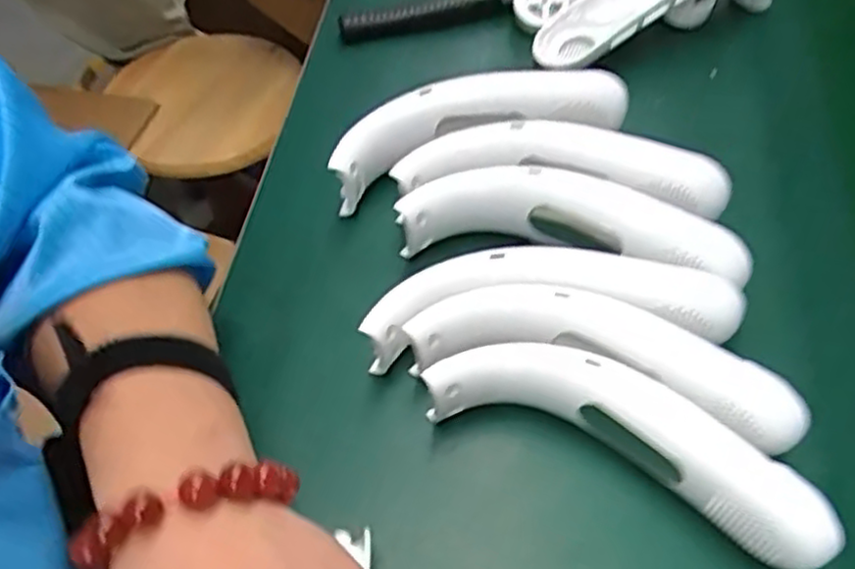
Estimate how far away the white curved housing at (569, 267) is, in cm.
39.5
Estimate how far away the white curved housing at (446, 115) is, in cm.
47.0
